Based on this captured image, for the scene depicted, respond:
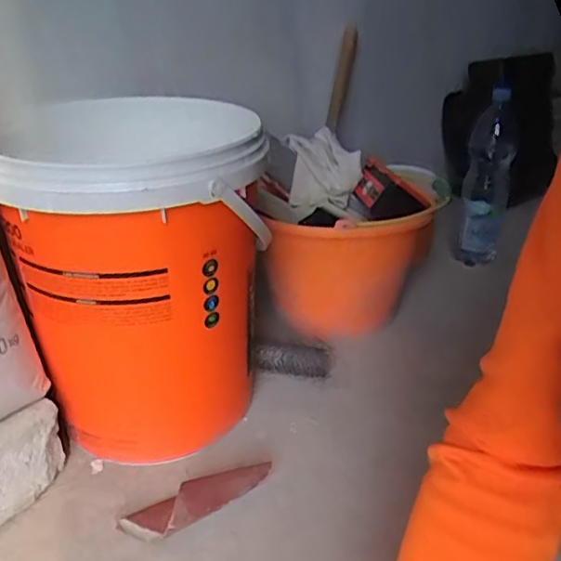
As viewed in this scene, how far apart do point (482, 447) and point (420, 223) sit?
52.7 cm

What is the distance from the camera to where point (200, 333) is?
643 millimetres

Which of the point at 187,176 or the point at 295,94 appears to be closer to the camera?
the point at 187,176

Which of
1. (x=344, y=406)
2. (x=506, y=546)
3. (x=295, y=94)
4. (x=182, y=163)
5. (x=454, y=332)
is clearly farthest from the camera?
(x=454, y=332)

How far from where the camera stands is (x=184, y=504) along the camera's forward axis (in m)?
0.624

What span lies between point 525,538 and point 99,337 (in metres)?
0.430

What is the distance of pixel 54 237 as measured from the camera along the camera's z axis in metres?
0.558

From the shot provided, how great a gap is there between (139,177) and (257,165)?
141 millimetres

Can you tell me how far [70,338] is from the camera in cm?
62.4

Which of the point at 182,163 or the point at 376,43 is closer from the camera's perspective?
the point at 182,163

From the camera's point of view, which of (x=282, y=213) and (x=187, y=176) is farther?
(x=282, y=213)

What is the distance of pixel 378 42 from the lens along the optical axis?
3.948 ft

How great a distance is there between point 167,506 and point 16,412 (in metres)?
0.192

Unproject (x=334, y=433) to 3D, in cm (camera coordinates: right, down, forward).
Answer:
(6.8, 19.2, 74.2)

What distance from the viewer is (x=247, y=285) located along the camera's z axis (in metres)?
0.686

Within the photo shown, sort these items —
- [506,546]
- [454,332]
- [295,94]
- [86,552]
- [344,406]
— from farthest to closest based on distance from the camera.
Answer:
[454,332] → [295,94] → [344,406] → [86,552] → [506,546]

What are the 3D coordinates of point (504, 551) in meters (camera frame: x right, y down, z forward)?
(0.144, 0.173, 0.379)

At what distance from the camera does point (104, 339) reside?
2.020ft

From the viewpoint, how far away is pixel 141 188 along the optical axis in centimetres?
52.1

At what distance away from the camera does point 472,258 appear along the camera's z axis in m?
1.185

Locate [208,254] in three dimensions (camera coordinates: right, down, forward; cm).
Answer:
(-7.4, -2.6, 60.4)

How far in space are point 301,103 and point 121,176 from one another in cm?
64.1

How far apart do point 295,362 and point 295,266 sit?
140 millimetres
